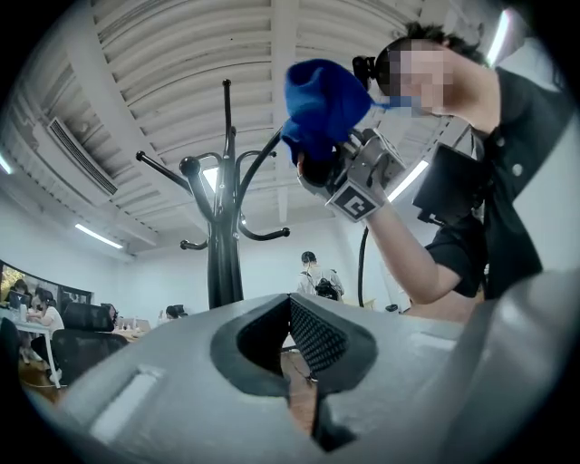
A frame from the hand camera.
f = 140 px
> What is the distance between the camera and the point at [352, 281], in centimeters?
288.2cm.
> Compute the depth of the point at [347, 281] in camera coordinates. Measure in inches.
113.3in.
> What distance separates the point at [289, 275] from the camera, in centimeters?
286.3cm.
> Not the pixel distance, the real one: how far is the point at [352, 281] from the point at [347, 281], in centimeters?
14.0cm.
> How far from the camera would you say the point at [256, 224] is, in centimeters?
323.0cm.
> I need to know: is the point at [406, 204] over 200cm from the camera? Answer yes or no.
Yes.
